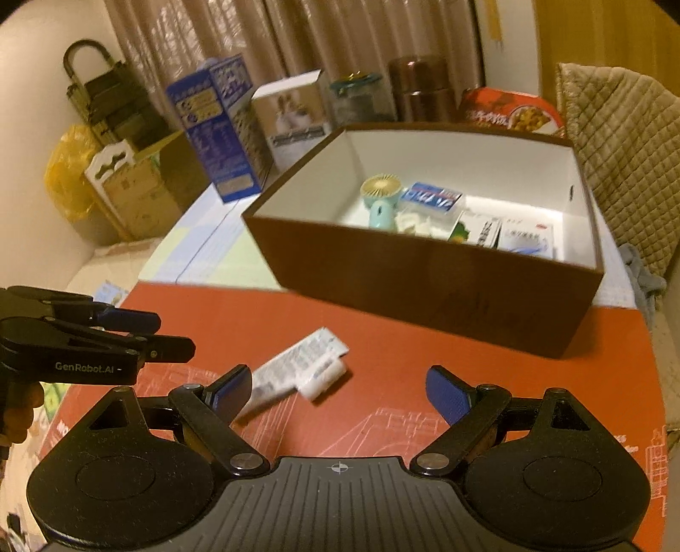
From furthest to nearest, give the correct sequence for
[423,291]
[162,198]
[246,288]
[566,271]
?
[162,198], [246,288], [423,291], [566,271]

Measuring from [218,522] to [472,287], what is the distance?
9.35 inches

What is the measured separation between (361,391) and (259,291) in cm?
20.2

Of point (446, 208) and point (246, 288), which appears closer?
point (446, 208)

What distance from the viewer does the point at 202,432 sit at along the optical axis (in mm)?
67

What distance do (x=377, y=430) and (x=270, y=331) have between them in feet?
0.564

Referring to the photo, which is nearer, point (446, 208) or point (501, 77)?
point (446, 208)

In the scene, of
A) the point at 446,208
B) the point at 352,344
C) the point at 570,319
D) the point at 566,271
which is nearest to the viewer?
the point at 566,271

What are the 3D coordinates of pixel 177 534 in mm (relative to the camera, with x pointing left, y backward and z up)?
(26, -34, -38)

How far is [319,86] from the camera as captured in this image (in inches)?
18.98

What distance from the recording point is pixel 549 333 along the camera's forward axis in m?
0.228

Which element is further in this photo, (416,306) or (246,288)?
(246,288)

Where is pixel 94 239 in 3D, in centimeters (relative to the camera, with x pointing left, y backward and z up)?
(137.4, -138.4, 30.6)

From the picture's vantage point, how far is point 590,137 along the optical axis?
0.416m

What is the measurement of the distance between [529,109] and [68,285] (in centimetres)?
204.0

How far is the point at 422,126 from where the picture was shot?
1.255ft

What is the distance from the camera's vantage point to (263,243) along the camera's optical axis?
13.31 inches

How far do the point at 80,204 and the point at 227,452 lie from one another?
174.0cm

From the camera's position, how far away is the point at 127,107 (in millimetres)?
1349

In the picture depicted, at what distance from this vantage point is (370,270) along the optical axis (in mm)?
285

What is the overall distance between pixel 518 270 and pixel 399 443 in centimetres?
16.7

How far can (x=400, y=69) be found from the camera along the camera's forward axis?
0.424m

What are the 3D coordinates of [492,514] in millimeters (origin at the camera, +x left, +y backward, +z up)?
(-26, -40, -38)
